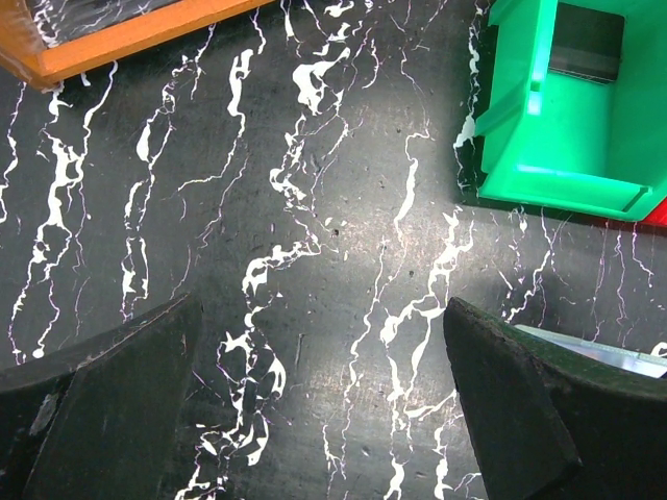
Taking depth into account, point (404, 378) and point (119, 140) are 27 cm apart.
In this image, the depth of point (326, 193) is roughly 30 cm.
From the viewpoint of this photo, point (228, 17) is 29 cm away.
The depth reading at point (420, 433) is 30 cm.
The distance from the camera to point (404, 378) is 30 cm.
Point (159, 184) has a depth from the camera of 30 cm.
